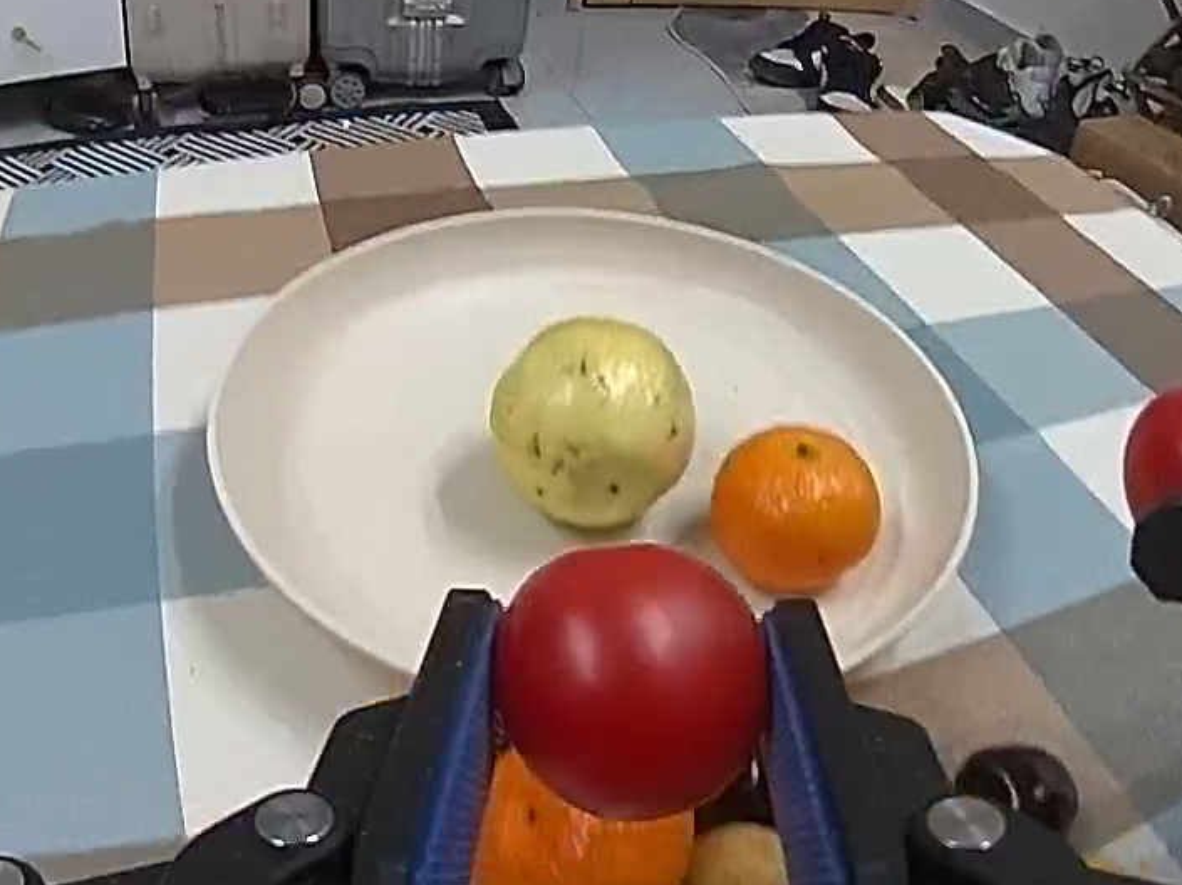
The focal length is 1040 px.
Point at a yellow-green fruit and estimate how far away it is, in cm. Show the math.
Location: (596, 423)
Edge pixels: (521, 497), (666, 346)
Span in the image = sqrt((666 - 521)^2 + (497 - 346)^2) = 209 px
True span ≈ 6.2 cm
Depth = focal length * true span / span in the image = 1040 * 6.2 / 209 = 30.9 cm
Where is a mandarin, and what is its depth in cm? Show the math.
Location: (797, 507)
Edge pixels: (732, 447), (855, 571)
Span in the image = sqrt((855 - 732)^2 + (571 - 447)^2) = 175 px
True span ≈ 5.2 cm
Depth = focal length * true span / span in the image = 1040 * 5.2 / 175 = 30.9 cm
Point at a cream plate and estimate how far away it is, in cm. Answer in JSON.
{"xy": [324, 398], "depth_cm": 35.3}
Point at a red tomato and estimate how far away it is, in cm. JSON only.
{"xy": [629, 691], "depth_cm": 10.1}
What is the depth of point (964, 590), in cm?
32.6
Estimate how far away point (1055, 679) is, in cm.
29.5
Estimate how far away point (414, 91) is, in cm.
198.1
